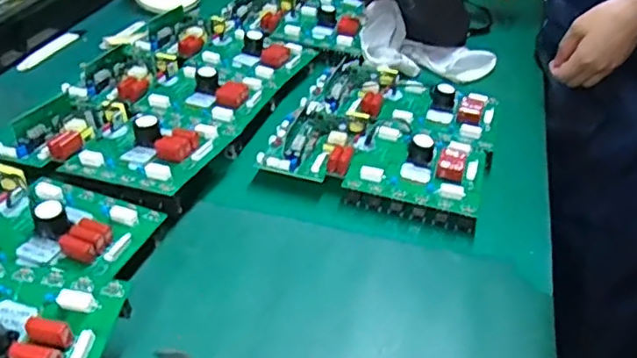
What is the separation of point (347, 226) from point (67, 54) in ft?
1.601

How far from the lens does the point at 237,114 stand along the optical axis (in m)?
0.667

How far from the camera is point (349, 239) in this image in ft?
1.894

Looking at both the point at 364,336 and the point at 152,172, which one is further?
the point at 152,172

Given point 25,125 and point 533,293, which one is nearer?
point 533,293

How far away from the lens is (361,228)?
594mm

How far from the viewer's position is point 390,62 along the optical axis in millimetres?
818

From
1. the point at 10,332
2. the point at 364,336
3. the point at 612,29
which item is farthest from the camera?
the point at 612,29

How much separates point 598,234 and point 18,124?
28.66 inches

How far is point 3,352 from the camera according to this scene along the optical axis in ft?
1.259

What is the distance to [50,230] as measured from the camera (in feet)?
1.596

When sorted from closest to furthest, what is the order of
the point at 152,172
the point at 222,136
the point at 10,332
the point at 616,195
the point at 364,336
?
the point at 10,332
the point at 364,336
the point at 152,172
the point at 222,136
the point at 616,195

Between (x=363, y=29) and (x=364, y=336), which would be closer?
(x=364, y=336)

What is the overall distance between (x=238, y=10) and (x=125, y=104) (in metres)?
0.285

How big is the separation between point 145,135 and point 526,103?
0.522 metres

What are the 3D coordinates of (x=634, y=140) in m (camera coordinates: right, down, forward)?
(0.392, -0.047, 0.743)

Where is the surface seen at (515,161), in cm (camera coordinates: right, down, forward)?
(22.2, -2.0, 67.7)

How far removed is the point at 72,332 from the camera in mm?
397

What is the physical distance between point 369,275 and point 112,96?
0.360m

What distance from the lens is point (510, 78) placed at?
870 mm

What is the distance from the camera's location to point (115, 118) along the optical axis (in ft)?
2.089

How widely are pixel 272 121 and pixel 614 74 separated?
1.460 feet

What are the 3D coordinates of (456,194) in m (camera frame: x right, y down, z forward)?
(0.136, 0.015, 0.589)
